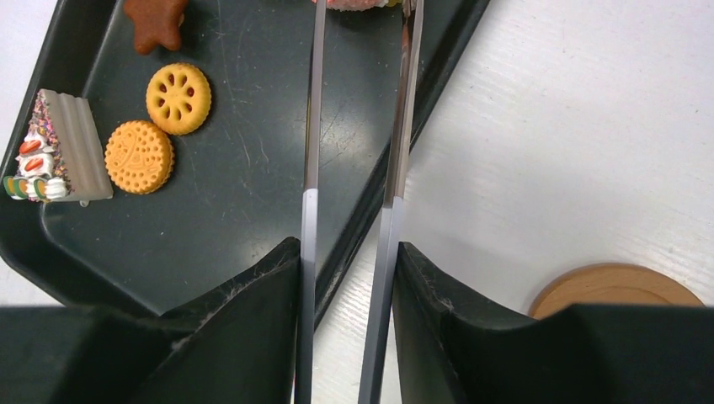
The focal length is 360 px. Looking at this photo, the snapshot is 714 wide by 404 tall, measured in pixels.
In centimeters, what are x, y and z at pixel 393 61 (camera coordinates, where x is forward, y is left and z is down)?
(20.6, -2.2, -7.9)

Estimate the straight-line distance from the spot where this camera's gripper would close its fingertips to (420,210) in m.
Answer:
0.072

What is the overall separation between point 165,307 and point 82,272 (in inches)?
2.73

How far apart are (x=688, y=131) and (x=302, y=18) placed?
21.3 centimetres

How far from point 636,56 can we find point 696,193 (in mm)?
74

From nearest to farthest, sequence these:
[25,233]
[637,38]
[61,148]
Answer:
[637,38] < [61,148] < [25,233]

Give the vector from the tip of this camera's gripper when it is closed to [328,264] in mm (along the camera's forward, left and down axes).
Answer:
(69, 13, 20)

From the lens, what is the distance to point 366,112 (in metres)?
0.211

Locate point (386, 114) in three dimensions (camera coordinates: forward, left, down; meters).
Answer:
(0.208, -0.019, -0.049)

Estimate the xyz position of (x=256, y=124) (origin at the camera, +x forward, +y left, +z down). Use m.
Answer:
(0.227, 0.061, -0.048)

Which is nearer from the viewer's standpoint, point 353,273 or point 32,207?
point 353,273

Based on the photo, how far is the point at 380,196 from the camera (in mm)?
195

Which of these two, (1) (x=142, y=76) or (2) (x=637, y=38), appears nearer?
(2) (x=637, y=38)

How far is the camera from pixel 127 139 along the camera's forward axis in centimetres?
23.5

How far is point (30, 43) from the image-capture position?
10.38 inches

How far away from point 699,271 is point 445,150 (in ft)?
0.454

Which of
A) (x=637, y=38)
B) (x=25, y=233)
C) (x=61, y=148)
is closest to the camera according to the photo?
(x=637, y=38)

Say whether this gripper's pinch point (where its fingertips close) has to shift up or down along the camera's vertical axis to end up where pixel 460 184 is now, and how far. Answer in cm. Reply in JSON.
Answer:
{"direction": "up", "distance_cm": 2.7}

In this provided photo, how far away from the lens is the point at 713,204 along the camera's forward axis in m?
0.176

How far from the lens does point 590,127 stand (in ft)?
0.610

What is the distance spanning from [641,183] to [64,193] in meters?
0.326

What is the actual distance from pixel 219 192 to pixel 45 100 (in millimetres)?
122

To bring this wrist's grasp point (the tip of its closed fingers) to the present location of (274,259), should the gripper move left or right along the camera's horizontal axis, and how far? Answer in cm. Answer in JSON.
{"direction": "left", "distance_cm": 2.2}

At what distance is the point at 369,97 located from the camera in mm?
210

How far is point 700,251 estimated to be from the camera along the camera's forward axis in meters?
0.178

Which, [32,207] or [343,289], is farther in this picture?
[32,207]

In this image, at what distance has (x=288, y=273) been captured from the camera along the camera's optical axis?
4.08 inches
